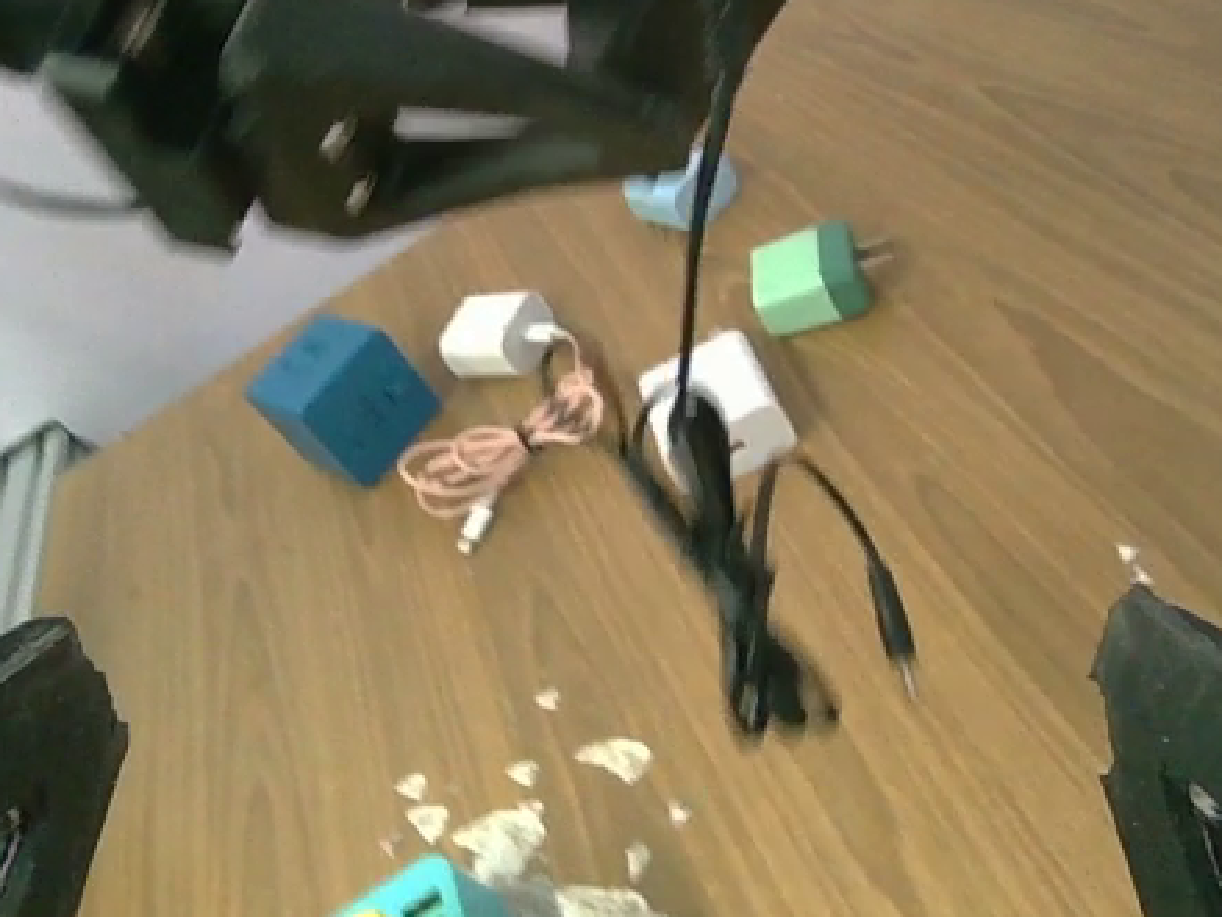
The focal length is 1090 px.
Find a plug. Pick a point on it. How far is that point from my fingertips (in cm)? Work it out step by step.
Where the fingertips would meet: at (606, 675), depth ≈ 9.6 cm
Plug: at (501, 332), depth ≈ 53.2 cm
Forward = object depth - fingertip depth = 53.2 - 9.6 = 43.6 cm
Right of the fingertips ≈ -4.9 cm
Down from the fingertips ≈ -1.8 cm
Total distance = √(forward² + right² + down²) = √(43.6² + (-4.9)² + (-1.8)²) = 43.9 cm
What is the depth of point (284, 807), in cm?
41.2
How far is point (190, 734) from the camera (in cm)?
46.5
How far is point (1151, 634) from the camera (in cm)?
8.9
